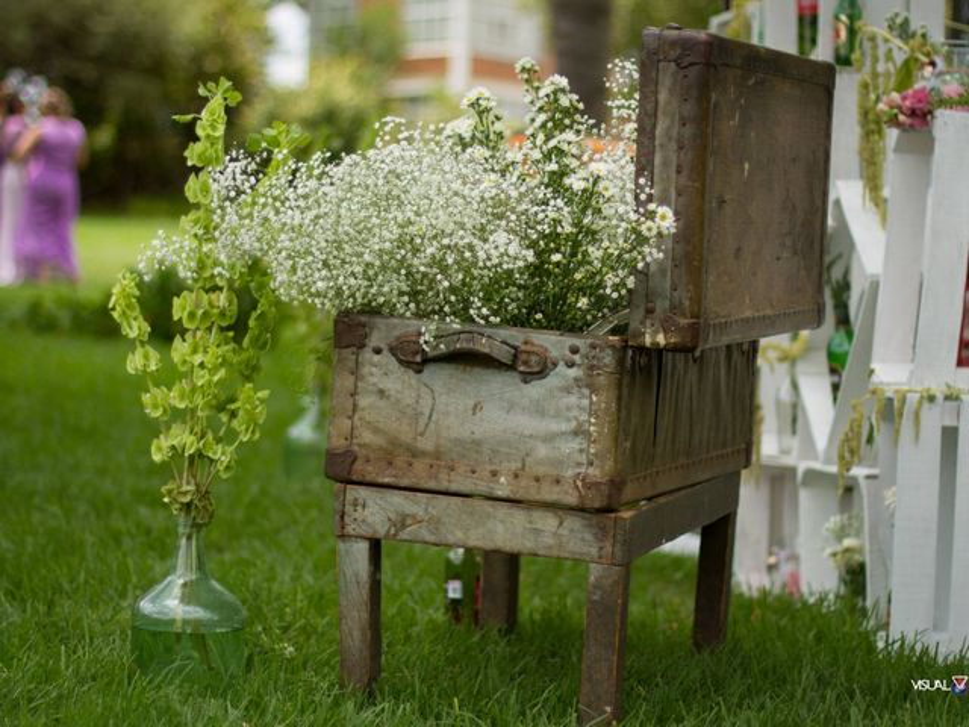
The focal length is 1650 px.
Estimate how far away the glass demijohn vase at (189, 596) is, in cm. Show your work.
Edges: (187, 516), (187, 675)
Actual size ≈ 35.9 cm
Apparent size = 675 − 516 = 159 px
Depth = focal length × actual size / apparent size = 1650 × 35.9 / 159 = 372.5 cm
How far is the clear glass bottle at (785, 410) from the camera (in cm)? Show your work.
Edges: (787, 366), (786, 454)
Actual size ≈ 29.3 cm
Apparent size = √((787 − 786)² + (454 − 366)²) = 88 px
Depth = focal length × actual size / apparent size = 1650 × 29.3 / 88 = 549.4 cm
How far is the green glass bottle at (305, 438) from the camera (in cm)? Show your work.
Edges: (303, 397), (302, 473)
Actual size ≈ 32.2 cm
Apparent size = √((303 − 302)² + (473 − 397)²) = 76 px
Depth = focal length × actual size / apparent size = 1650 × 32.2 / 76 = 699.1 cm
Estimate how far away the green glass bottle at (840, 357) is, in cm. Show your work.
Edges: (849, 308), (831, 388)
Actual size ≈ 26.5 cm
Apparent size = √((849 − 831)² + (388 − 308)²) = 82 px
Depth = focal length × actual size / apparent size = 1650 × 26.5 / 82 = 533.2 cm
